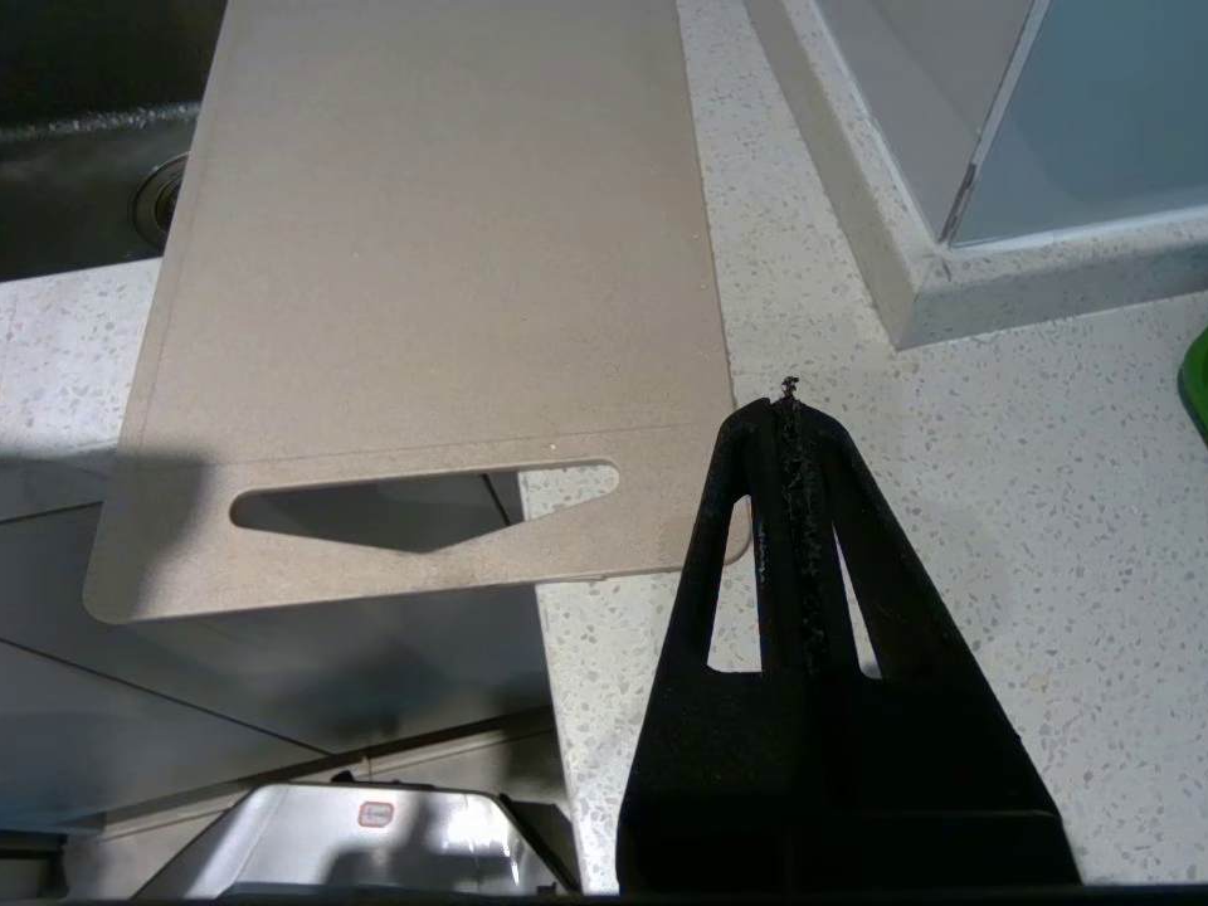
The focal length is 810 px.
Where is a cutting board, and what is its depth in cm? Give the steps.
Pixel: (434, 303)
Opposite edges: (152, 310), (717, 310)
Apparent span = 717 - 152 = 565 px
Physical span ≈ 24.9 cm
Distance from the camera = focal length * physical span / apparent span = 810 * 24.9 / 565 = 35.7 cm
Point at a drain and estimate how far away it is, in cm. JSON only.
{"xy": [155, 203], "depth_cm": 65.7}
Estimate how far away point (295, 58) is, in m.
0.43
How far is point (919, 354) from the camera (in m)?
0.36
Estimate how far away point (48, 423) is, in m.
0.33
